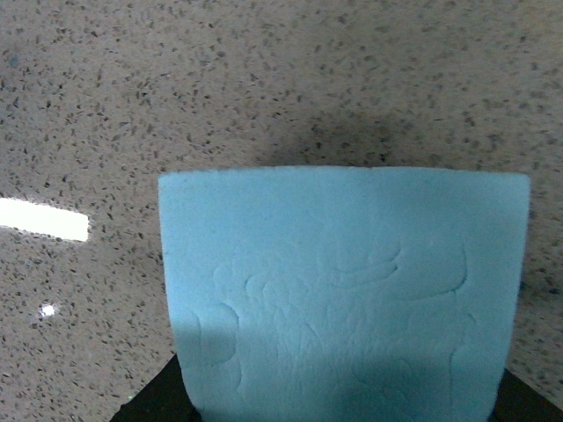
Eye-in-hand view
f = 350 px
blue block visible	Yes
